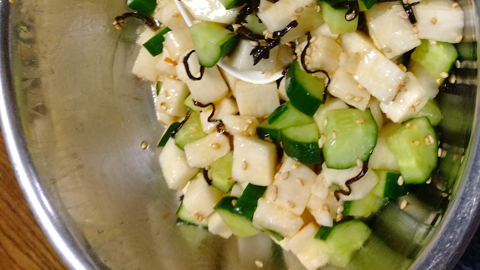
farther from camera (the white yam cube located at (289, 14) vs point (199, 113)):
Point (199, 113).
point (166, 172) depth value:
232 millimeters.
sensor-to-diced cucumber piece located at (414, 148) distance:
187 millimeters.
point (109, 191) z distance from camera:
223 millimeters.
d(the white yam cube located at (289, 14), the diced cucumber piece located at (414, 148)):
59 millimeters.
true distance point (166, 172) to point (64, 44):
62 millimeters.
